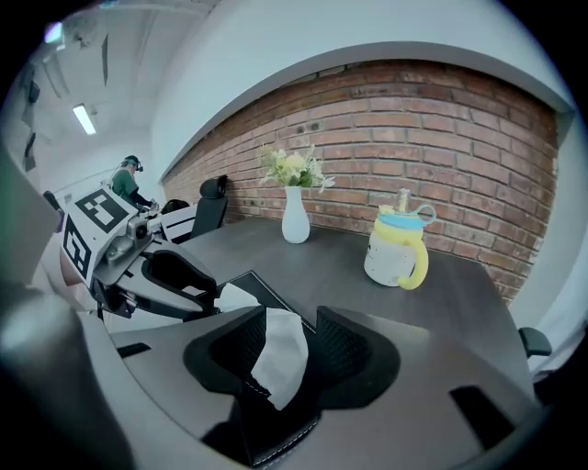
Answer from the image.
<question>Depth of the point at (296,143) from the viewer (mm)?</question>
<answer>556</answer>
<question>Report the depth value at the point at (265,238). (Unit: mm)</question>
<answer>573</answer>
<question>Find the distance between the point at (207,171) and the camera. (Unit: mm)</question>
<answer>1087</answer>
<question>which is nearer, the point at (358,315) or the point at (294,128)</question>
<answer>point at (358,315)</answer>
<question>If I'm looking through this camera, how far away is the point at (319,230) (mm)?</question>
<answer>608</answer>
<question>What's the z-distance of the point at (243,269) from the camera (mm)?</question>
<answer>387</answer>
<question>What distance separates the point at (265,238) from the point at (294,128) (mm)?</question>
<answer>516</answer>
